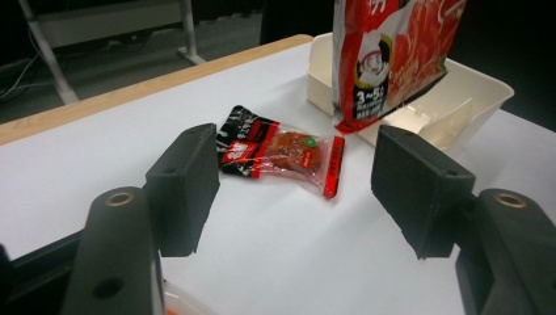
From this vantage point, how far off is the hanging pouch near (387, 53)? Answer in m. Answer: Maybe 0.226 m.
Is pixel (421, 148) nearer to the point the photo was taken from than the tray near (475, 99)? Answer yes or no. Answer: yes
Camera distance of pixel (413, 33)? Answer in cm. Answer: Close to 23.3 cm.
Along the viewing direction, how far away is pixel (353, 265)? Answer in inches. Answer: 10.2 in, roughly.
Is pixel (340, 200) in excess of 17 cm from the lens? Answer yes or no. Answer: yes
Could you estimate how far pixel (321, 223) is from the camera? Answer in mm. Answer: 290 mm.
